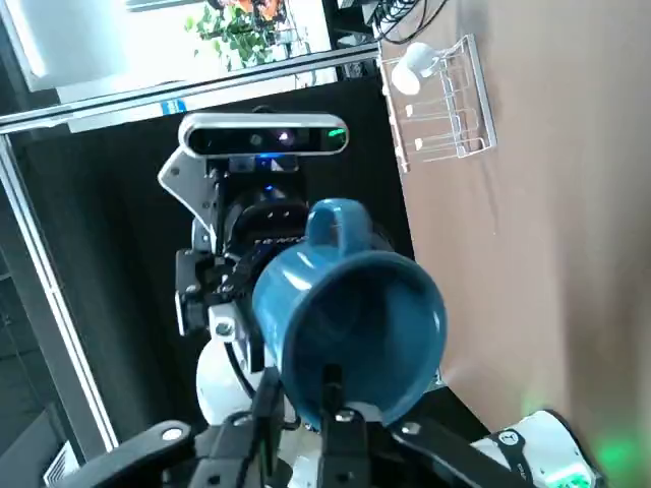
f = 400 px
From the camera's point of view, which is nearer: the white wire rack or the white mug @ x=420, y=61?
The white mug
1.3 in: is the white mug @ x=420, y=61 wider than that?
Yes
